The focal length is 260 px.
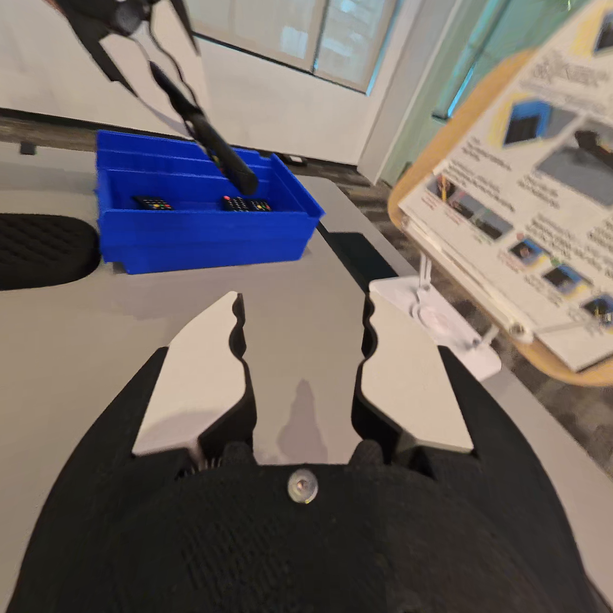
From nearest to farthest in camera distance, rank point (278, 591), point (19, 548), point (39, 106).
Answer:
1. point (278, 591)
2. point (19, 548)
3. point (39, 106)

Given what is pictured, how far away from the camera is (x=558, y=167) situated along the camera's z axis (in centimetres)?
26.9

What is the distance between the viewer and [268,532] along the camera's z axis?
0.145 ft

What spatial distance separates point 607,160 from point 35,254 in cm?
61.4

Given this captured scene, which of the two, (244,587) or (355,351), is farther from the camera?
(355,351)

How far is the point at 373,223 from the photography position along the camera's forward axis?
2439 millimetres

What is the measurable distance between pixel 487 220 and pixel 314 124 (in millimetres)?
3089

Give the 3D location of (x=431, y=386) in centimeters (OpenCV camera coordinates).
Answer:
(3.7, 2.4, 7.5)

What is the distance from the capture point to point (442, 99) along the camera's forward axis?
3267mm

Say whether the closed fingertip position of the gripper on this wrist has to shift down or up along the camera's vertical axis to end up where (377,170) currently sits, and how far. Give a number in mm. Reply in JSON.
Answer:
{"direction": "up", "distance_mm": 1655}

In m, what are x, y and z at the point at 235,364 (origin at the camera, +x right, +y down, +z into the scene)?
(-0.023, 0.019, 0.083)

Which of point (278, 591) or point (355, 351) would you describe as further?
point (355, 351)

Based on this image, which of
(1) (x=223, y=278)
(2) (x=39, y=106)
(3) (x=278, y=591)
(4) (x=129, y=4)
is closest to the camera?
(3) (x=278, y=591)

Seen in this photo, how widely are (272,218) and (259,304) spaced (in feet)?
0.404

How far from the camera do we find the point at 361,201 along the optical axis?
2709 millimetres

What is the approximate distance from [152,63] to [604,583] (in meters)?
0.728

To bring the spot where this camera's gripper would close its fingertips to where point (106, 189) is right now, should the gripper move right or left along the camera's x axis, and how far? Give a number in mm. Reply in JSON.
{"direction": "left", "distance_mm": 284}

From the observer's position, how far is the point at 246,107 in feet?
7.885

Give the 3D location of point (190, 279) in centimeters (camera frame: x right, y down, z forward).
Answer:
(-16.7, -3.8, 36.9)

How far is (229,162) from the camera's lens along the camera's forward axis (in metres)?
0.261

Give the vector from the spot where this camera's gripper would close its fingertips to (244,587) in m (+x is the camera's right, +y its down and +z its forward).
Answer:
(-0.008, 0.049, -0.107)

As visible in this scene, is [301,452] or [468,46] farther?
[468,46]

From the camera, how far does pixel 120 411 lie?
6.9cm

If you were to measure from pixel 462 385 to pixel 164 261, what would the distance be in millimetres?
374

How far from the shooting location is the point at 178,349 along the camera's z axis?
0.089 m

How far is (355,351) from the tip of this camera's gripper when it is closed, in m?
0.247

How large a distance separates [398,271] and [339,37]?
3020mm
